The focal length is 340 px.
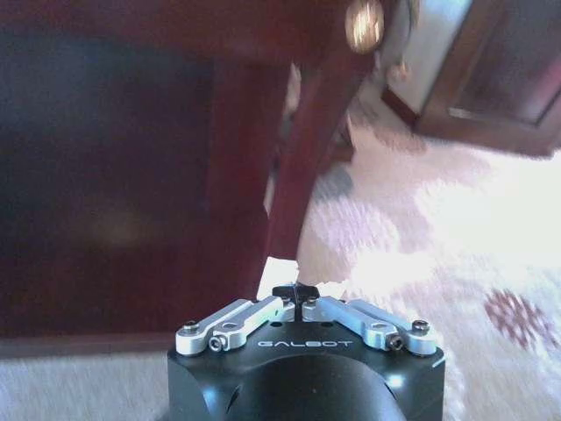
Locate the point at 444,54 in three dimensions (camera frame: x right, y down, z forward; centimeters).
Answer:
(85.4, -80.6, 173.0)

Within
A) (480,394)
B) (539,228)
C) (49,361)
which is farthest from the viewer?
(539,228)

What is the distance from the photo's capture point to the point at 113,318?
76.4 cm

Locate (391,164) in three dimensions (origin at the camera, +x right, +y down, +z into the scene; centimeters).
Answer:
(54.5, -23.2, 162.9)

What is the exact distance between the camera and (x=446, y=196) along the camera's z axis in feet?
4.914

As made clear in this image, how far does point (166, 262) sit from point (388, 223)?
812 mm

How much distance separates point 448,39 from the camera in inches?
67.66

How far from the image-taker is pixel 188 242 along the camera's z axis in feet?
3.079

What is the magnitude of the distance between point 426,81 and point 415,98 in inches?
4.34

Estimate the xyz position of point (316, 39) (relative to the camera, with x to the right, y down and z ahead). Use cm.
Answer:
(4.5, -19.2, 37.9)

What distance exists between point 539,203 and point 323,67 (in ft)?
5.560

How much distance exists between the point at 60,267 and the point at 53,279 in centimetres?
3.6

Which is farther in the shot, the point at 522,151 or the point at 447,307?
the point at 522,151

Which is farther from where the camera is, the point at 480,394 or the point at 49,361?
the point at 480,394

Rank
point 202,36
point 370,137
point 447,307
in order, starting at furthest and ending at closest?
point 370,137
point 447,307
point 202,36

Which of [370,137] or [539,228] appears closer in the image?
[539,228]

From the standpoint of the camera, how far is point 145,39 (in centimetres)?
34.1

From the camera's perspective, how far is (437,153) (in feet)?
5.938

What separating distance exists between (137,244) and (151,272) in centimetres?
9.0

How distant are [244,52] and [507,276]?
1223 mm

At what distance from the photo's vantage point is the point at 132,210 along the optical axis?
2.696ft

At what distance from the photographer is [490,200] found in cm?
153.9

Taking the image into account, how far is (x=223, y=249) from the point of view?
948 millimetres
